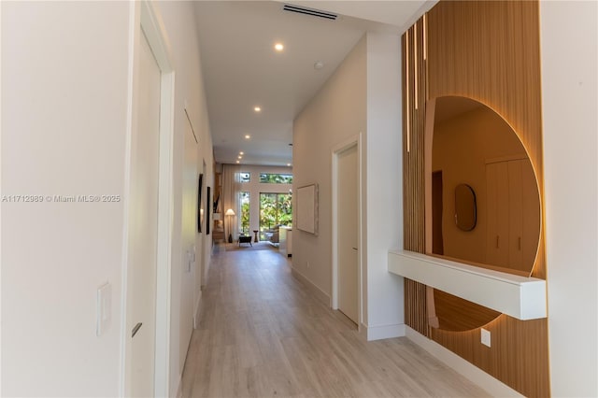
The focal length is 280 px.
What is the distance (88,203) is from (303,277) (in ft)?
16.4

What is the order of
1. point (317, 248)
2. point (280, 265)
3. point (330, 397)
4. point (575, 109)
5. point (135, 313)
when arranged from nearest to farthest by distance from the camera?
point (135, 313) < point (575, 109) < point (330, 397) < point (317, 248) < point (280, 265)

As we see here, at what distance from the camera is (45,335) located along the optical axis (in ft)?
1.90

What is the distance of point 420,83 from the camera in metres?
3.03

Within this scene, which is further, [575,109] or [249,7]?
[249,7]

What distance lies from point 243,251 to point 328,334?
7.03 m

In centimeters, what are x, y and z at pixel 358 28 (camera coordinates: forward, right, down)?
(314, 66, -189)

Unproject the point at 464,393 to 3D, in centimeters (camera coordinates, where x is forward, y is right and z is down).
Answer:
(218, 127, 150)

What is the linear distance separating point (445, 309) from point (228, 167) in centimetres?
1117

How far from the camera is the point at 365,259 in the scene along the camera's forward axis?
3137mm

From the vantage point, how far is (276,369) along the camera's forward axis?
2.52 m

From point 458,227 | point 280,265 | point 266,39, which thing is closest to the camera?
point 458,227

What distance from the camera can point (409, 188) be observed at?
124 inches

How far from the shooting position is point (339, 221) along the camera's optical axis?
4.01 metres

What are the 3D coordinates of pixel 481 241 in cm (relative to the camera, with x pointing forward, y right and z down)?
(248, 160, 37)

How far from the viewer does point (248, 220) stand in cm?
1294

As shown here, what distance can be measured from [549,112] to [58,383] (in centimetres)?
265

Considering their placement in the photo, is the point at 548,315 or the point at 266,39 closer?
the point at 548,315

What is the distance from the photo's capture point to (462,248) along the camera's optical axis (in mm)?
2725

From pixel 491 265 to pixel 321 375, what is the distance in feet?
5.54

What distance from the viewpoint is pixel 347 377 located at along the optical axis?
7.88 feet

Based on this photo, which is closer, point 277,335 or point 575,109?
point 575,109

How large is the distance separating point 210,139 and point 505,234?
6.33 metres
